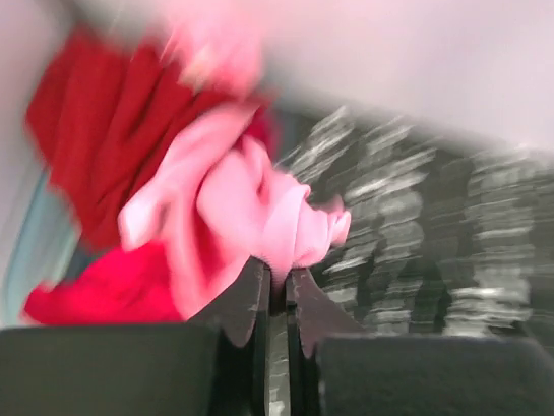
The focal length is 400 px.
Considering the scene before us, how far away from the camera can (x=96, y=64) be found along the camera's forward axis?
43.7 centimetres

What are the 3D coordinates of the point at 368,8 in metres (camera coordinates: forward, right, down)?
(0.348, 0.081, -0.177)

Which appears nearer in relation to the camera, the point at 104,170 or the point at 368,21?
the point at 368,21

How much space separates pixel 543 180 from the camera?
51.4 cm

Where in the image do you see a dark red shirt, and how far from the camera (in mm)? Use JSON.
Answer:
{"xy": [103, 130], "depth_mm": 420}

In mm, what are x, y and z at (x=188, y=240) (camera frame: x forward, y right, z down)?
(170, -38, 14)

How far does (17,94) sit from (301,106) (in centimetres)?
32.7

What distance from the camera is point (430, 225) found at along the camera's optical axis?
1.641 feet

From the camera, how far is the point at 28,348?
3.3 centimetres

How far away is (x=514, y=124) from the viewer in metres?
0.459

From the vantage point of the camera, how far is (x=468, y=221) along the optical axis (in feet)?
1.643

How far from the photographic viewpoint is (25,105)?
42.2 centimetres

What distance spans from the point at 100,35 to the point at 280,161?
267 millimetres

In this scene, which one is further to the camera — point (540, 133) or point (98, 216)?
point (540, 133)

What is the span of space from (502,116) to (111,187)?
17.40 inches

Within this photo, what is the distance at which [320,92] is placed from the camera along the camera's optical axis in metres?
0.508

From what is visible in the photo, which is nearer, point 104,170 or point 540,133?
point 104,170

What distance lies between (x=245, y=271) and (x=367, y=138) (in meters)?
0.442
